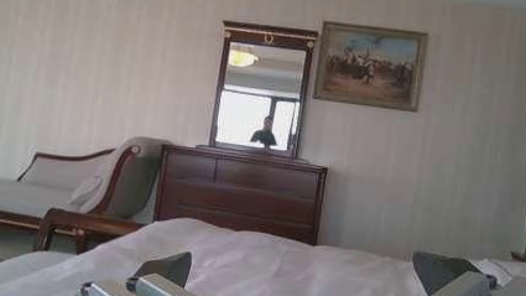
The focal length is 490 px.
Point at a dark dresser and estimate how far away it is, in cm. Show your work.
Location: (263, 192)
Opposite edges: (159, 178), (321, 204)
Size in pixels = sqrt((321 - 159)^2 + (204 - 178)^2) = 164 px
Physical size: about 111.8 cm
Distance from the camera = focal length * physical size / size in pixels = 490 * 111.8 / 164 = 334.0 cm
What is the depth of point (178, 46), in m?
3.82
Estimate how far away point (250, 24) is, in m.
3.70
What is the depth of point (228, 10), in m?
3.80
